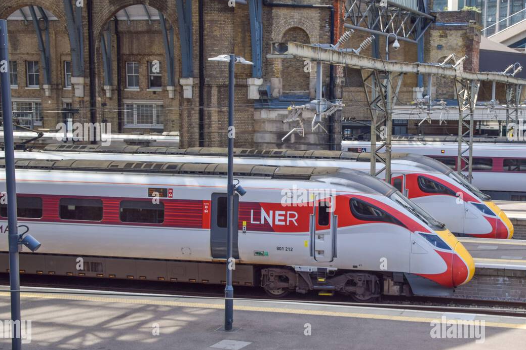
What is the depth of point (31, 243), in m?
10.930
